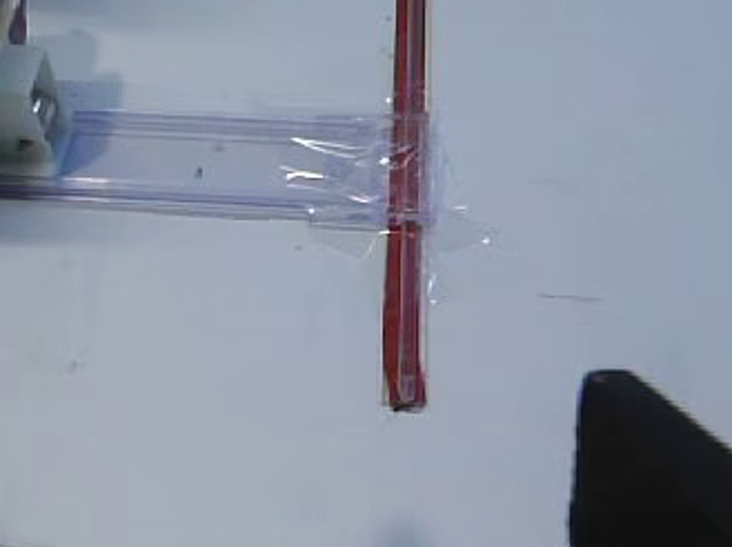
### For this image, determine the depth of pixel (25,436).
285 mm.

### How far apart, point to point, are pixel (515,114) and pixel (232,376)?
It comes to 123 mm.

### Please report the distance between the lens and pixel (637,192).
It's about 331 mm away.

### Compute the depth of pixel (515,114) in camera coordinates.
It's about 343 mm away.

### How far is pixel (232,376) from me, looking through this camera?
About 296 mm.

